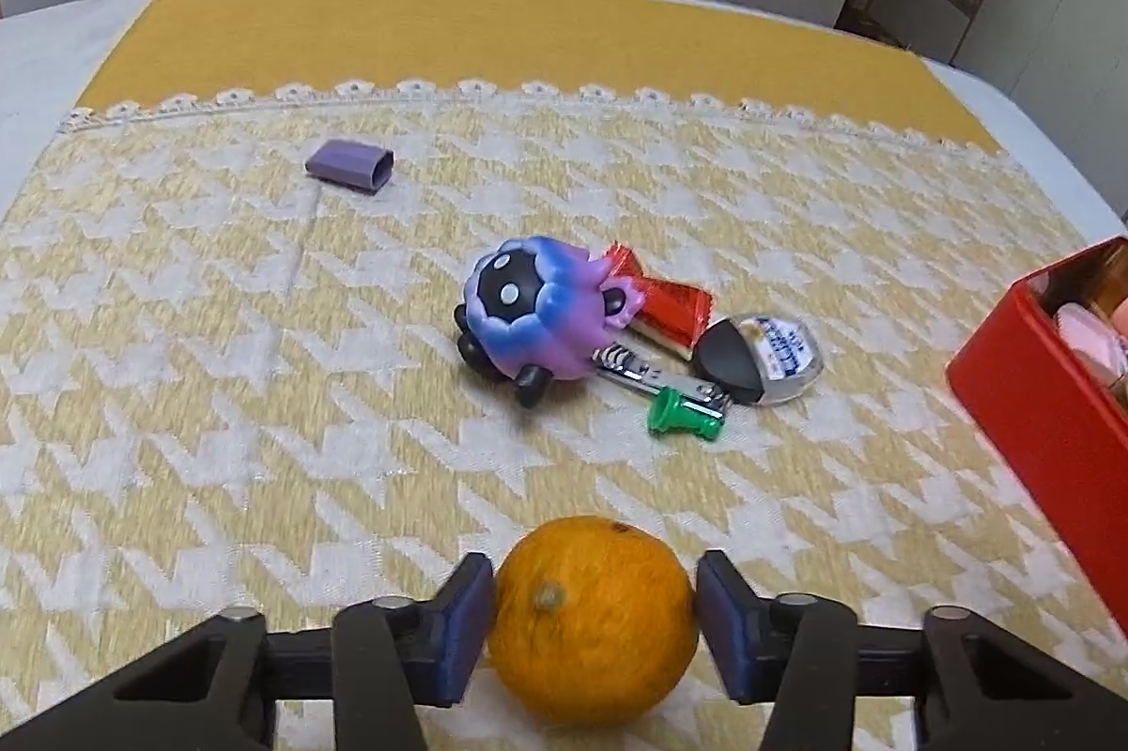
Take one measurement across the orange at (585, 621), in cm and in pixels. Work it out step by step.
True span ≈ 4.0 cm
Edges: (495, 611), (698, 635)
Apparent span = √((698 − 495)² + (635 − 611)²) = 204 px
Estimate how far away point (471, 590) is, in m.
0.12
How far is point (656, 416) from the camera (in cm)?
25.0
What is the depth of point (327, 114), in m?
0.33
